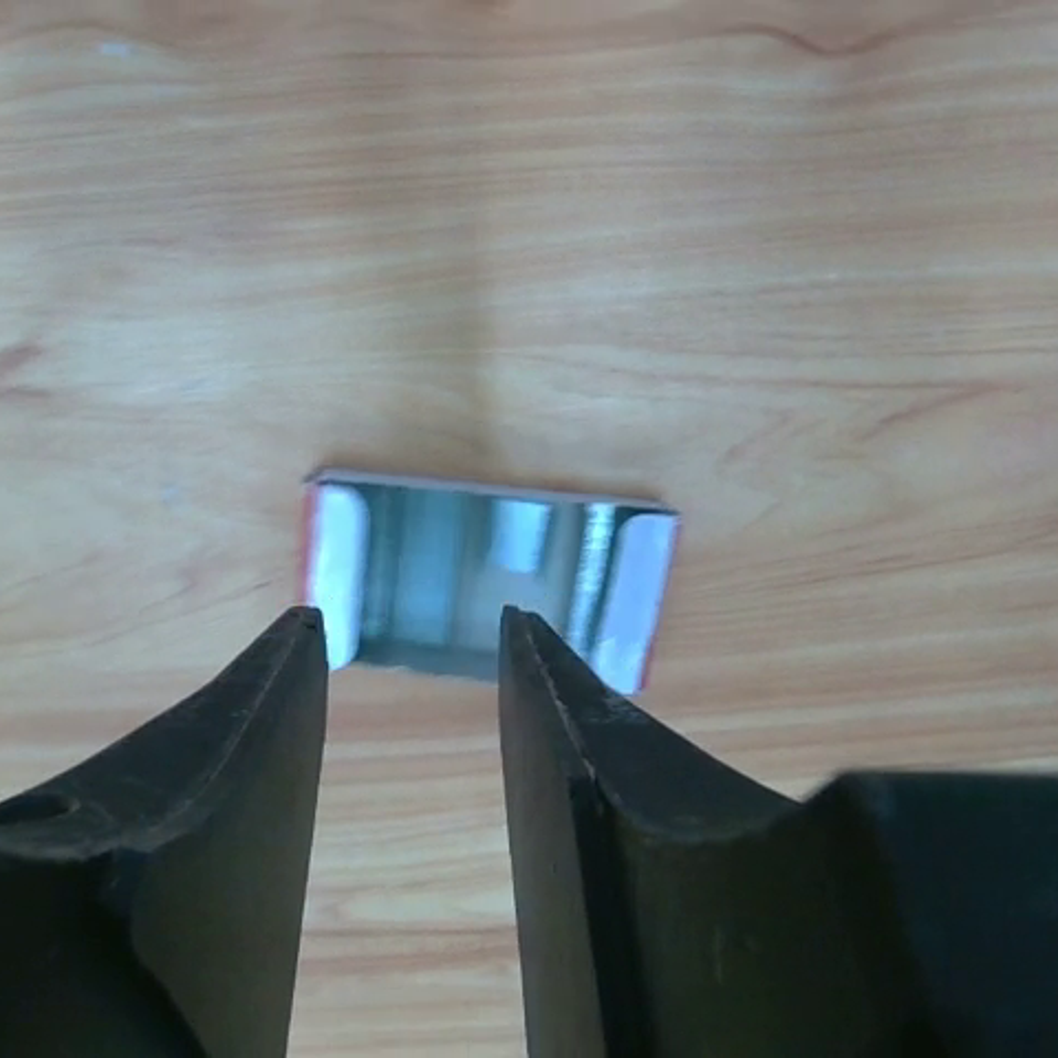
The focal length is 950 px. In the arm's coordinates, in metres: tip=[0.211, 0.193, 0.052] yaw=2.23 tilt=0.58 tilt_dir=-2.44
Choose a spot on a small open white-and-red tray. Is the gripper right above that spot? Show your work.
Small open white-and-red tray: pixel (488, 574)
Where the gripper would land: (388, 557)
Error right in the image: about 0.019 m
Error up in the image: about -0.005 m
Image right, in the arm's axes = (cos(yaw), sin(yaw)) = (cos(2.23), sin(2.23)) = (-0.612, 0.790)
Image up, in the arm's axes = (-sin(yaw), cos(yaw)) = (-0.790, -0.612)
Move = error right * image right + error up * image up = 0.019 * (-0.612, 0.790) + (-0.005) * (-0.790, -0.612) = (-0.008, 0.018) m
New position = tip + move = (0.211, 0.193) + (-0.008, 0.018) = (0.203, 0.211) m
Distance to move = sqrt((-0.008)^2 + 0.018^2) = 0.01970 m
Lined up (within 0.02 m)? 0.01970 < 0.02, so yes
